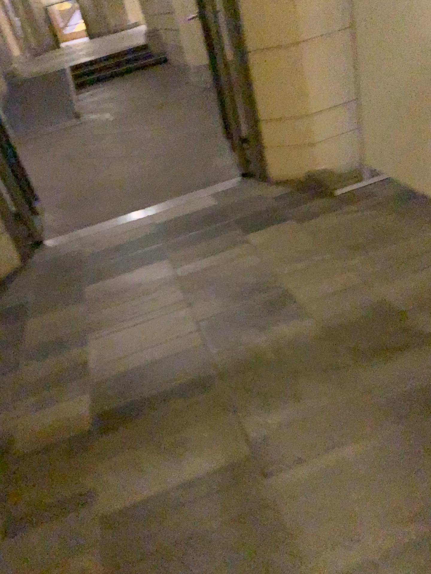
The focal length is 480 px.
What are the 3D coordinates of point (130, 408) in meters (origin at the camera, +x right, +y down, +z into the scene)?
(-0.31, 0.47, 1.77)

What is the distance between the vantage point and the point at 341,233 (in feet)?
8.20

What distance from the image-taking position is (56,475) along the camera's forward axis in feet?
5.21

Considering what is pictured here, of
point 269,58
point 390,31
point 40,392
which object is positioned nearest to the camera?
point 40,392

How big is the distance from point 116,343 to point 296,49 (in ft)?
6.51

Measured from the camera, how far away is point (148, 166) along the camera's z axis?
4.32 metres

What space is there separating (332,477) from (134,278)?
1.59 m

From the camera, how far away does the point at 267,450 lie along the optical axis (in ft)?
4.86

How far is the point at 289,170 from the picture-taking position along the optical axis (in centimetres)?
322

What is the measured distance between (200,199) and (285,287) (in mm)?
1389

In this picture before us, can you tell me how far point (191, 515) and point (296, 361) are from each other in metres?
0.68

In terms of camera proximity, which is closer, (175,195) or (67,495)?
(67,495)

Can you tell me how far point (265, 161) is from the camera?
3266 millimetres

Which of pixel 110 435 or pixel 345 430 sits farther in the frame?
pixel 110 435

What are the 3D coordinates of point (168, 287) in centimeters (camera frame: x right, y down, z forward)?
(-24, 3, 245)

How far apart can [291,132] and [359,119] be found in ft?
1.67

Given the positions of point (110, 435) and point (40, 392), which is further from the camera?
point (40, 392)

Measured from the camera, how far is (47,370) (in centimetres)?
210

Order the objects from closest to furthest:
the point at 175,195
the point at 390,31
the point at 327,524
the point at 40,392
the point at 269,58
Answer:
the point at 327,524
the point at 40,392
the point at 390,31
the point at 269,58
the point at 175,195

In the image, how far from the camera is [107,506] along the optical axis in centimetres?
144

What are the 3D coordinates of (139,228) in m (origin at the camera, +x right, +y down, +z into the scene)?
(-0.50, -0.35, 3.19)

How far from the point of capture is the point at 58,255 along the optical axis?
3121 mm

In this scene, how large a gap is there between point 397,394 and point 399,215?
4.12 ft
